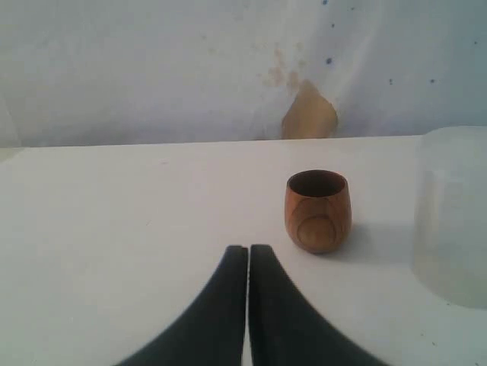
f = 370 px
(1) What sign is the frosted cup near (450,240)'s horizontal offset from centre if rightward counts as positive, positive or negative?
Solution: positive
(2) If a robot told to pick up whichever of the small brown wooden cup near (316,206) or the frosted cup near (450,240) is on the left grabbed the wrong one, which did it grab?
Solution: the frosted cup
